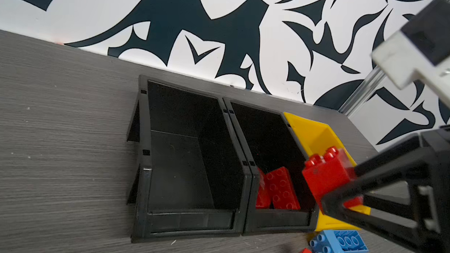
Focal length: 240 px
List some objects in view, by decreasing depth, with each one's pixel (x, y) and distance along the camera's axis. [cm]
1. yellow plastic bin: [316, 137], 49.0 cm
2. black plastic bin: [269, 143], 42.6 cm
3. black plastic bin: [193, 177], 34.7 cm

